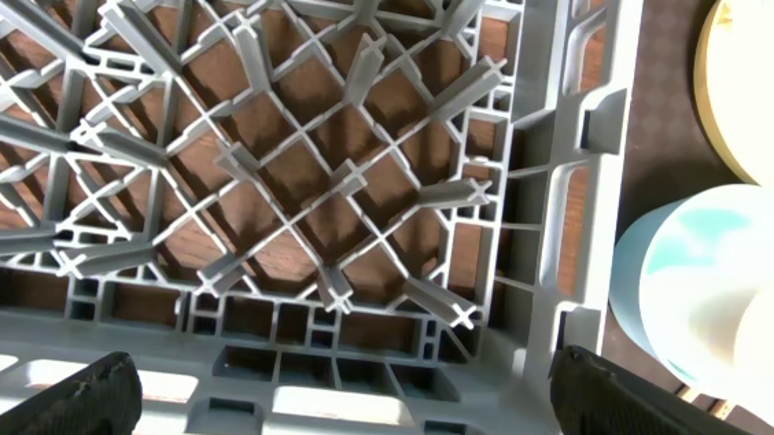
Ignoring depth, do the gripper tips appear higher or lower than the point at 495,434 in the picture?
higher
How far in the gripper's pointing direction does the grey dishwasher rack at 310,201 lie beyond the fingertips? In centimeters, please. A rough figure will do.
17
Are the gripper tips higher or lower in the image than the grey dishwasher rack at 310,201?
lower
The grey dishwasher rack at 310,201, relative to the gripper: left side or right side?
left
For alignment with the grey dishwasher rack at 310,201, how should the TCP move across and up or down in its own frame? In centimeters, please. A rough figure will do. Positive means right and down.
(-2, 4)
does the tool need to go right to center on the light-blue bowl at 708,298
yes
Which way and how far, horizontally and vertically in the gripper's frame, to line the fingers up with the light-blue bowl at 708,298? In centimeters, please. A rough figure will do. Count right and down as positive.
(19, 6)
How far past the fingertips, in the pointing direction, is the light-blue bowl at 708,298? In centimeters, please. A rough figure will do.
11
